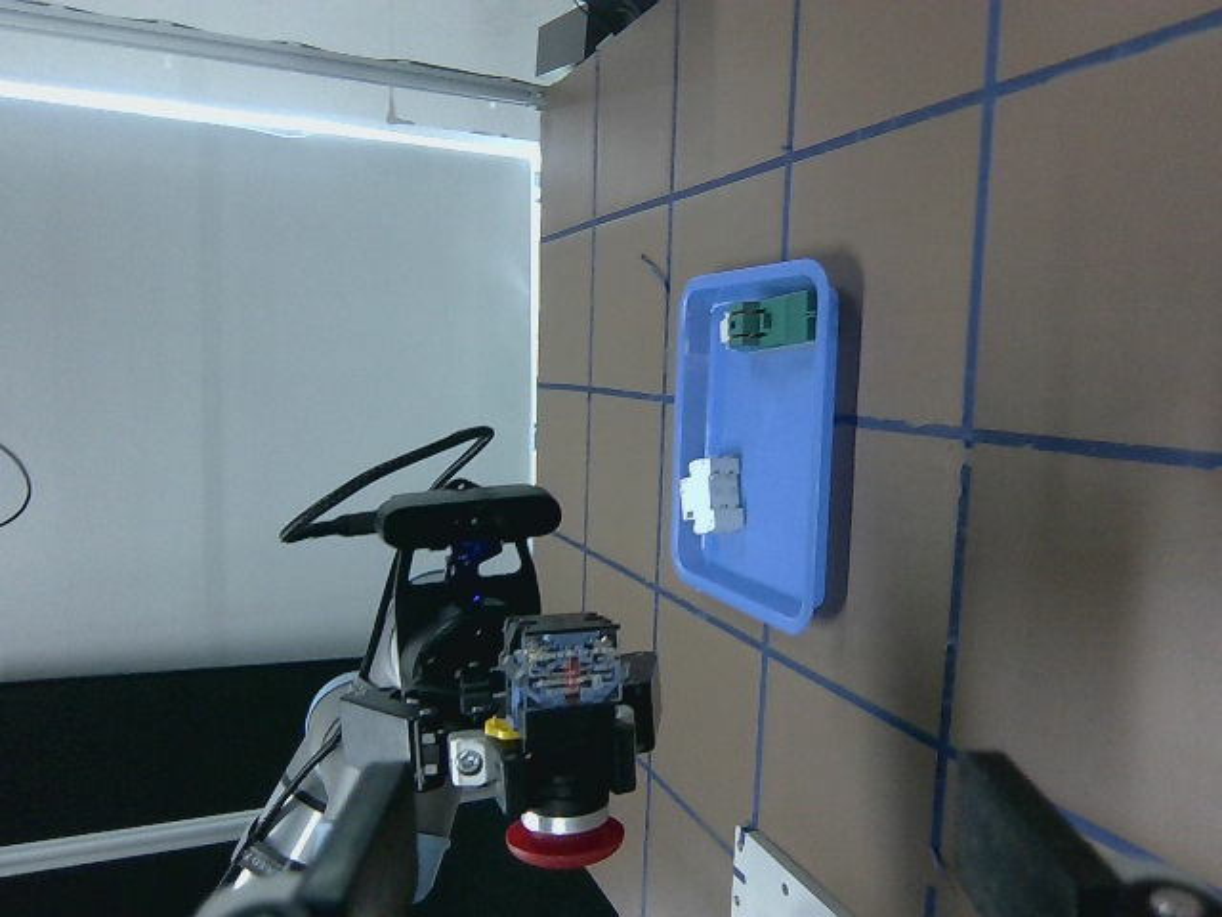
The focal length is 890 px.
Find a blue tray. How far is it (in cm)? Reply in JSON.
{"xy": [757, 405], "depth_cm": 88.7}
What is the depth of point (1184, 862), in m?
0.499
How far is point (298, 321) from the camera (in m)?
2.169
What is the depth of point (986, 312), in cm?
62.4
